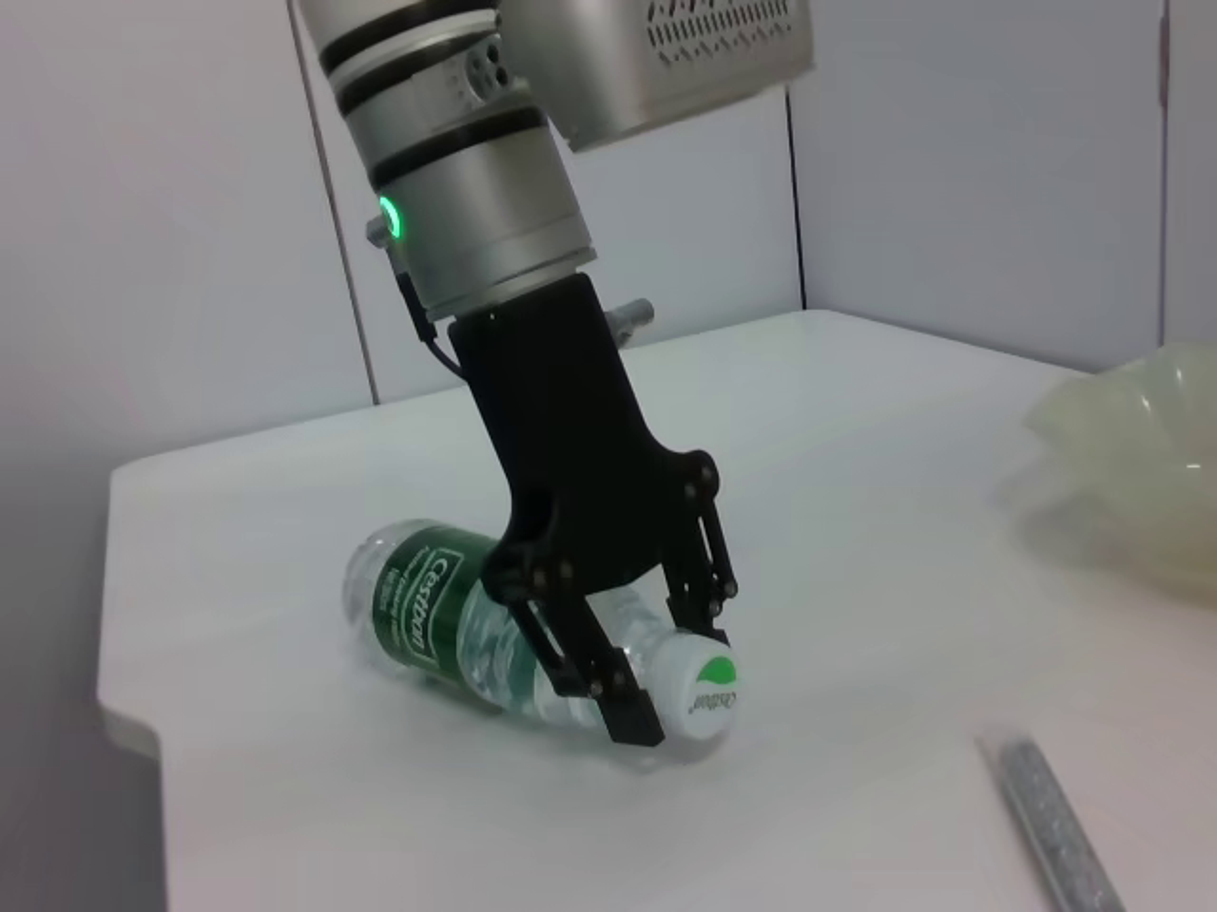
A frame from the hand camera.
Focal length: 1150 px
1. width of the white cap seen at (691, 675)?
About 3.1 cm.
2. Q: distance between the bottle seen at (421, 608) and the white cap seen at (691, 675)?
About 11.4 cm.
3. distance from camera to the bottle?
About 42.3 cm.
